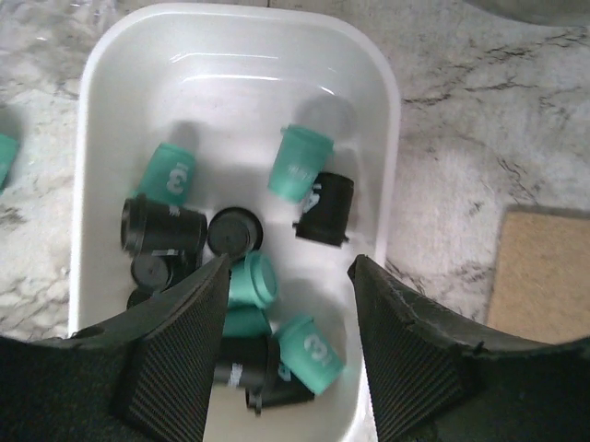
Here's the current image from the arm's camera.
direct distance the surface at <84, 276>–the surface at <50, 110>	13.8cm
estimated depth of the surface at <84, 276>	18.7cm
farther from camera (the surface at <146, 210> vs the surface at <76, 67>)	the surface at <76, 67>
